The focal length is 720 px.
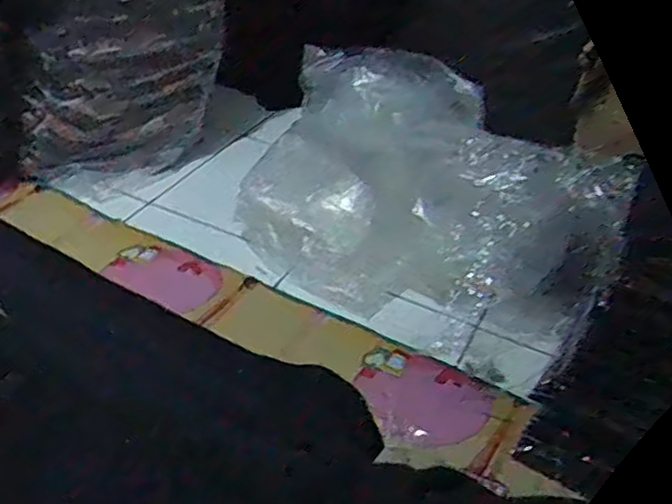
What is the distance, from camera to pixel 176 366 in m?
0.500

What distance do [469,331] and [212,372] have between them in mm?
630

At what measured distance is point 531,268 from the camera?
99.6cm

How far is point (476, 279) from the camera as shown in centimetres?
102.6

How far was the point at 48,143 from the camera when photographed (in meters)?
1.249

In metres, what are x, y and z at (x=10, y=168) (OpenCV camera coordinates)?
(-0.563, -0.145, 1.250)

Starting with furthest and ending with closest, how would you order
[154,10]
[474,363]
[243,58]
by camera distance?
[243,58]
[154,10]
[474,363]

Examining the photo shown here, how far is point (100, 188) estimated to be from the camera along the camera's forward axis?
127.8 centimetres

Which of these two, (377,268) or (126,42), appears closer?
(377,268)

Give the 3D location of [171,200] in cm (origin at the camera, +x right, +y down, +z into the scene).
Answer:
(-28.9, -9.1, 127.0)

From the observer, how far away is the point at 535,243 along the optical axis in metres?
0.982

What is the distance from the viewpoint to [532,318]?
3.376 ft

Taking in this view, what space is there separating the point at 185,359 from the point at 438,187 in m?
0.930

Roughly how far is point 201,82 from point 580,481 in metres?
0.942

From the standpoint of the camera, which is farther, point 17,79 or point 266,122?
point 266,122

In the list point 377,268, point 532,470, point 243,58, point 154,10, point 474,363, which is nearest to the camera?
point 532,470

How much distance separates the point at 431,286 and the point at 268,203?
289 millimetres

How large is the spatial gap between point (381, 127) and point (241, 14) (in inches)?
13.30

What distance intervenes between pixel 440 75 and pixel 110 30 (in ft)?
1.988

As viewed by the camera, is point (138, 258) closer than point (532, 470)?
No

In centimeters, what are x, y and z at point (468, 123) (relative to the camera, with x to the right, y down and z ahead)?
(22.2, -21.6, 121.3)

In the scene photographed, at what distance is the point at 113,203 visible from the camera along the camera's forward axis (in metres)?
1.298

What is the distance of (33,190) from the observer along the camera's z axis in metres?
1.218
